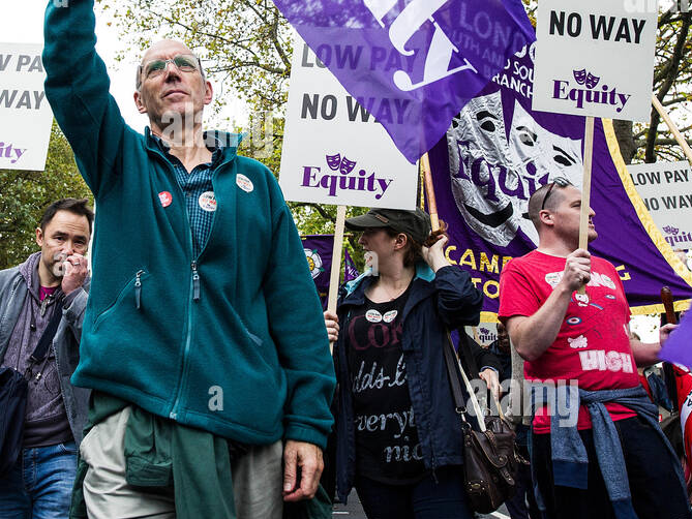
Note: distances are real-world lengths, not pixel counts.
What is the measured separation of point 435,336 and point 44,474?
183cm

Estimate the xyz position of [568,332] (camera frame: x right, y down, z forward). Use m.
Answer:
(0.97, 0.32, 4.81)

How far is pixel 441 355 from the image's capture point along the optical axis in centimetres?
474

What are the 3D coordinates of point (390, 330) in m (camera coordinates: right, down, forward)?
(0.19, 0.32, 4.82)

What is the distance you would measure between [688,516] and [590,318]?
91cm

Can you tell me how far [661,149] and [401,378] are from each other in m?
20.1

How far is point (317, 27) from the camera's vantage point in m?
3.75

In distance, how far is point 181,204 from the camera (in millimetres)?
2946

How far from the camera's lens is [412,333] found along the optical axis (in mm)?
4751

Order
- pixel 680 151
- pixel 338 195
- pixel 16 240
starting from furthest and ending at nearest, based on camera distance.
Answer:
1. pixel 16 240
2. pixel 680 151
3. pixel 338 195

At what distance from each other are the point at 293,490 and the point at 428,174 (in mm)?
4674

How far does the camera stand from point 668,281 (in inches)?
344

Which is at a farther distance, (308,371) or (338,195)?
(338,195)

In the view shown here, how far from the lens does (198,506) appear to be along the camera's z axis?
2.61 meters

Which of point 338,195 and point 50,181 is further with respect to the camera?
point 50,181

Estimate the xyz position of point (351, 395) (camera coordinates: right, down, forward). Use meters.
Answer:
(0.02, 0.61, 4.81)

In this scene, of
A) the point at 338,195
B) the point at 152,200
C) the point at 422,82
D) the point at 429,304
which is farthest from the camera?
the point at 338,195

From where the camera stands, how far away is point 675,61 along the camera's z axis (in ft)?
48.1

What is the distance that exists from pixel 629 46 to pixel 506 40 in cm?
127

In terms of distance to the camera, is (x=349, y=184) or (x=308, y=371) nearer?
(x=308, y=371)

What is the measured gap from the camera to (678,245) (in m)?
12.0

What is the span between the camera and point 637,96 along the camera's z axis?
5.15 meters

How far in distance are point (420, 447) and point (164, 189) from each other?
2.05 m
